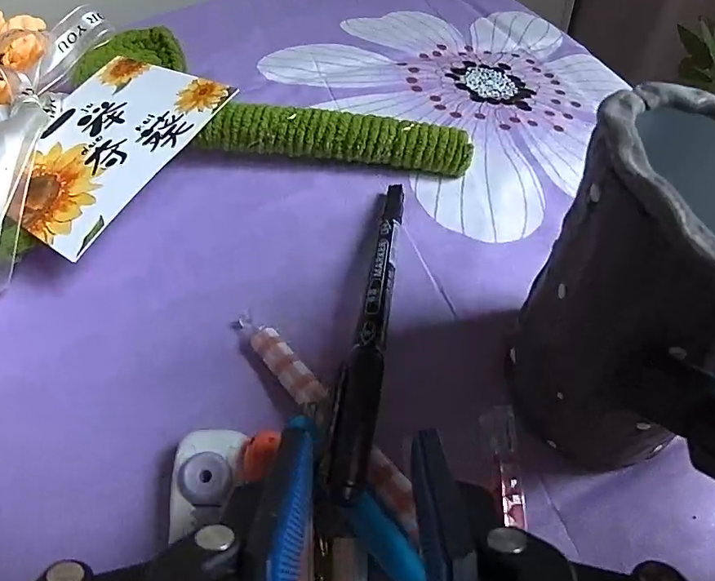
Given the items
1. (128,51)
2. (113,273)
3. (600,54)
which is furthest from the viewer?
(600,54)

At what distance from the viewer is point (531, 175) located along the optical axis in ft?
0.735

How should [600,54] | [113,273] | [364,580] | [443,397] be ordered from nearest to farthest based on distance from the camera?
1. [364,580]
2. [443,397]
3. [113,273]
4. [600,54]

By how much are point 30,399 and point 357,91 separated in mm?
221

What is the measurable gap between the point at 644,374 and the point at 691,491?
3.40 inches

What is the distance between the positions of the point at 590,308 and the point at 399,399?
0.244ft

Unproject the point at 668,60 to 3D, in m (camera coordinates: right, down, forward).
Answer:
(0.488, -0.373, 0.624)

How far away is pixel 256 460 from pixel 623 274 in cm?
10.2

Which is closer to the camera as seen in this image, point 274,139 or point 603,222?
point 603,222

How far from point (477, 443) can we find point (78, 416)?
136mm

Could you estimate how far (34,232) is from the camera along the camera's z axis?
0.170m

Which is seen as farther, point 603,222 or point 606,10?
point 606,10

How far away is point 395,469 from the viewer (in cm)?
13.2

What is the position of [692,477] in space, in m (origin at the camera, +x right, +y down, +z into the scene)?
(0.117, 0.064, 0.137)

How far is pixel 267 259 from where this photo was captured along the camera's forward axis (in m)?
0.193

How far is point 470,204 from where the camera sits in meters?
0.212

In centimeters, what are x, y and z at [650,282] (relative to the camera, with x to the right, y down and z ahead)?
(5.5, -0.2, 8.4)

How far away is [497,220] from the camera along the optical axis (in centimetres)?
20.7

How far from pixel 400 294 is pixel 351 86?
0.146m

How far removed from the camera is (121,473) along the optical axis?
0.142m

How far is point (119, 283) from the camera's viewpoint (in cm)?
18.7

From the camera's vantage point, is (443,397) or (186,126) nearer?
(443,397)

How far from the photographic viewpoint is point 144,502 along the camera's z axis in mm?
136
